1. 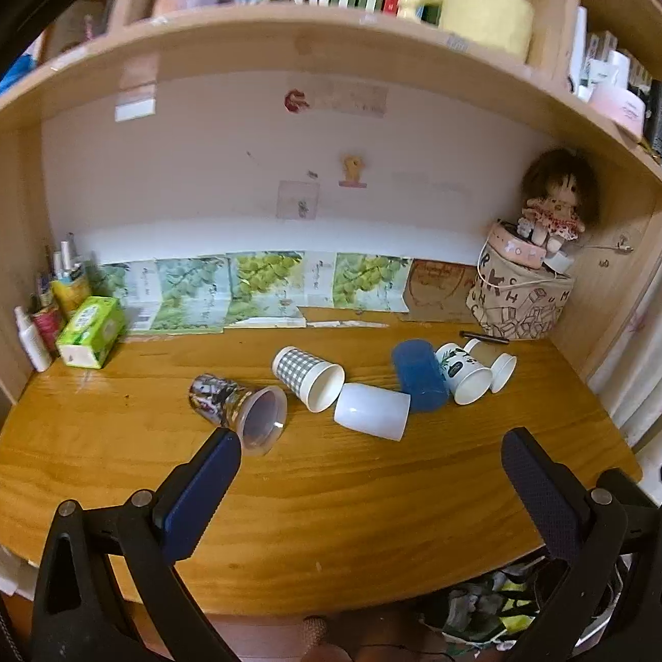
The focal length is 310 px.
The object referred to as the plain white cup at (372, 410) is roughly 9 centimeters long.
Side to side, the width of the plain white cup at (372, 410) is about 6 centimeters.
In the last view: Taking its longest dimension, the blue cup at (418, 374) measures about 12 centimeters.
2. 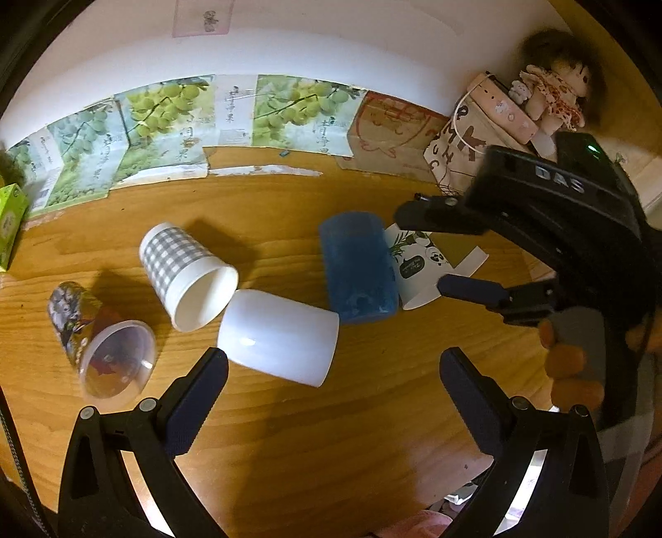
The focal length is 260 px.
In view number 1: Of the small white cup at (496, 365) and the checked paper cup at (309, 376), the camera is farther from the small white cup.
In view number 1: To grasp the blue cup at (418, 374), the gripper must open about 7 centimeters.
